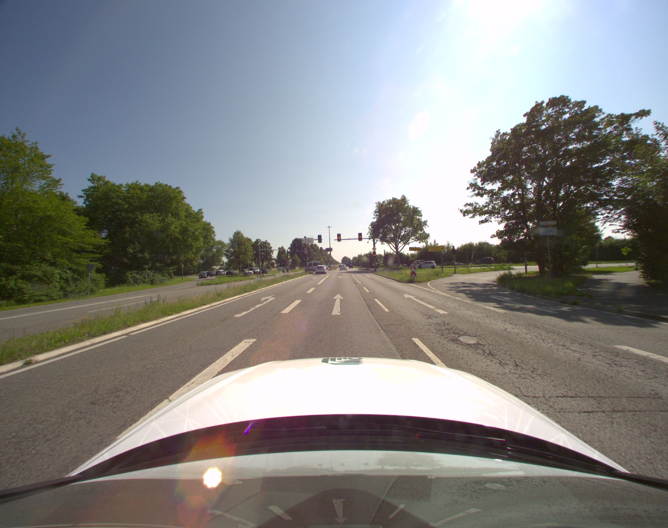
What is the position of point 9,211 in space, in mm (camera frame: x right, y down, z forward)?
(-21683, -3300, 16461)

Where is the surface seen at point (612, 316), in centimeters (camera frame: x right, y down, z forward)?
(769, 149, 703)

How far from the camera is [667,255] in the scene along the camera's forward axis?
909 cm

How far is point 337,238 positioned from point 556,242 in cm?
3105

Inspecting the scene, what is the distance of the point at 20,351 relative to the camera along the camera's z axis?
14.3 feet

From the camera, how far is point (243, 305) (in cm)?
1014

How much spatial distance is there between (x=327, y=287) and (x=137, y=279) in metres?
28.3

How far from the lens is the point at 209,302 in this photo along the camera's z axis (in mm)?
10199

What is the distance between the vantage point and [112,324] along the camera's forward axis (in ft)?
20.7

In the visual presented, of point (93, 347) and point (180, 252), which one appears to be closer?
point (93, 347)

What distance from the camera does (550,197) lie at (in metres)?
18.3

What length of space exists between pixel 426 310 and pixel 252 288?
10949 millimetres

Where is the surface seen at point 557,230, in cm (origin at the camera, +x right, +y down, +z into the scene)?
(1413, -205, 1617)

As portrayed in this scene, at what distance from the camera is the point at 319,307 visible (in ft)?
30.3

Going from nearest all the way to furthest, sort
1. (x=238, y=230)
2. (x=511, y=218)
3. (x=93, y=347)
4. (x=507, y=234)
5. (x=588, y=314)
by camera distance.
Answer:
(x=93, y=347) < (x=588, y=314) < (x=507, y=234) < (x=511, y=218) < (x=238, y=230)

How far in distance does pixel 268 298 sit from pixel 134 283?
29.0m

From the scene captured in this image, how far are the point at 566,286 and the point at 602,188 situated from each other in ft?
21.8

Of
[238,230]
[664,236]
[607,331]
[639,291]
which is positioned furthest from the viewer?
[238,230]

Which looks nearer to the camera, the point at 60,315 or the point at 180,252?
the point at 60,315

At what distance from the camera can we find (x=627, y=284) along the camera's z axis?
12499 millimetres

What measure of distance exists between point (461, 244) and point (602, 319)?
58.3 metres

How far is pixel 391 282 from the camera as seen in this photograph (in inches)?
787
